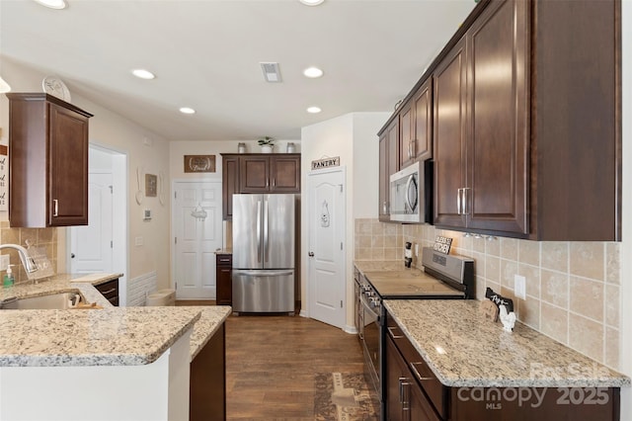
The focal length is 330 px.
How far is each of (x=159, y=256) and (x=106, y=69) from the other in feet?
10.4

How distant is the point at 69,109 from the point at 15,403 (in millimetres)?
2788

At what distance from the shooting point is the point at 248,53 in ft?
8.25

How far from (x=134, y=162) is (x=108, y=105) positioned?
96 centimetres

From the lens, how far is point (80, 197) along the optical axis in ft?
9.93

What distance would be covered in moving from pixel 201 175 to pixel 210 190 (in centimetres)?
30

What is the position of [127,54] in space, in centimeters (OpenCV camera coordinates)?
(-146, -121, 253)

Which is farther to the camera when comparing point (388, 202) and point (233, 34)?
point (388, 202)

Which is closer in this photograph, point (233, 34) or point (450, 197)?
point (450, 197)

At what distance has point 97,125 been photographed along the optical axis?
369 centimetres

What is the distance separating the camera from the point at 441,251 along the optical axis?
2637 millimetres

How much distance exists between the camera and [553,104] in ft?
3.61

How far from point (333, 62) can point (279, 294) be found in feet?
10.6

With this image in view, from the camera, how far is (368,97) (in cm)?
348

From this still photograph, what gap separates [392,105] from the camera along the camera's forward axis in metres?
3.73

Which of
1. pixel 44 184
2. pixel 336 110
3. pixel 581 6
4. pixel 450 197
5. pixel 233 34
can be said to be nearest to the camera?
pixel 581 6

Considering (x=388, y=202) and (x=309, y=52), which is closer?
(x=309, y=52)

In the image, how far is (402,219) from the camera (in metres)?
2.49

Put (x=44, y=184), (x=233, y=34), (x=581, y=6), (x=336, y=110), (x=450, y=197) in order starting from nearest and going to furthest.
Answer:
(x=581, y=6)
(x=450, y=197)
(x=233, y=34)
(x=44, y=184)
(x=336, y=110)

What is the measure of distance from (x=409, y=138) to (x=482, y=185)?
116cm

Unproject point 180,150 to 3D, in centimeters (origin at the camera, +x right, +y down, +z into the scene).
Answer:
(-235, -103, 565)

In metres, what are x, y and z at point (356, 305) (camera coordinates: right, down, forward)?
(0.47, 1.08, 3.71)

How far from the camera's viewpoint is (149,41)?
2322 mm
